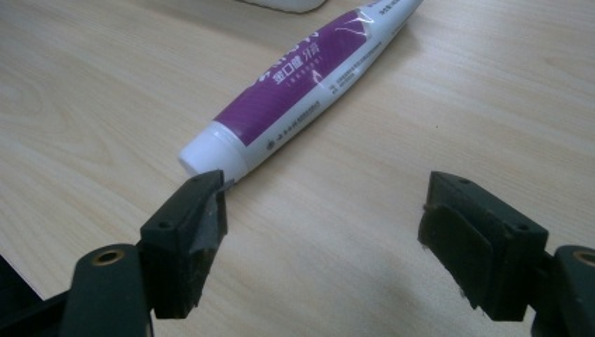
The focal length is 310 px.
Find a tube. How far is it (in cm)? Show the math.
Pixel: (313, 75)
Endpoints: (280, 58), (324, 109)
Apparent size = √((324 - 280)² + (109 - 58)²) = 67 px
Physical size ≈ 3.4 cm
Depth = focal length × physical size / apparent size = 310 × 3.4 / 67 = 15.7 cm
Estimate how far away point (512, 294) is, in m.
0.07
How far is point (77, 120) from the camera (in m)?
0.19
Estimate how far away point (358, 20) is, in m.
0.17
